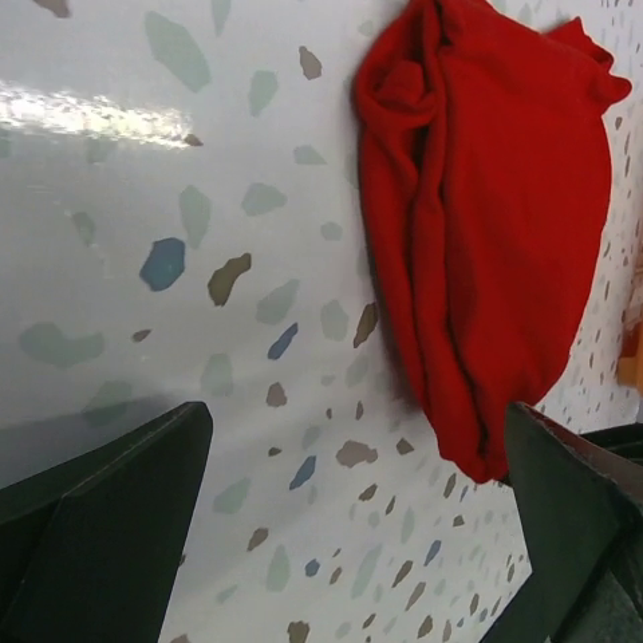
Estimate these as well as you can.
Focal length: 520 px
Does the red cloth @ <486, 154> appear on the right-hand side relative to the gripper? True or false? true
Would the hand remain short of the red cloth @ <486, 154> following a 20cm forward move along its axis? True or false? false
